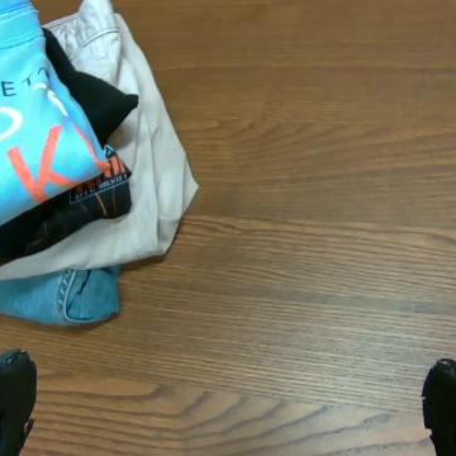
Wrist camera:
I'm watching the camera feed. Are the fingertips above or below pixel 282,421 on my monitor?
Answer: The fingertips appear above pixel 282,421 in the photo.
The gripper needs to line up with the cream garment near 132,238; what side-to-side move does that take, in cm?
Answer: Roughly 8.7 centimeters left.
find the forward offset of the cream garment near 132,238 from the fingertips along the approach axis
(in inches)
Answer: It's 9.7 inches.
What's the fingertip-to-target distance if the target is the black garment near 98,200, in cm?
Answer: 26.4 centimeters from the fingertips.
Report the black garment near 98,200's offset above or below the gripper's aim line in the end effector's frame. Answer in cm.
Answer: Move 5.2 centimeters down.
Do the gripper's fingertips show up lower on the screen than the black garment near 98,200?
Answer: Yes.
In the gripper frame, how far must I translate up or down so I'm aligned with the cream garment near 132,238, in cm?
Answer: It's 9.2 centimeters down in the gripper's frame.
